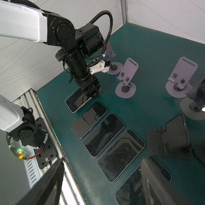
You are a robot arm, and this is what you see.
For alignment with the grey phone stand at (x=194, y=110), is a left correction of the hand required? No.
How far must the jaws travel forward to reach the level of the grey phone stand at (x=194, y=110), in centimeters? 25.1 centimeters.
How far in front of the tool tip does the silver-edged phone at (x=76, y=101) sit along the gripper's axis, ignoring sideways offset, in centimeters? Around 39.8 centimeters to go.
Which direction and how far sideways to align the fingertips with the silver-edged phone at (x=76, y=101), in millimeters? From here, 108 millimeters to the left.
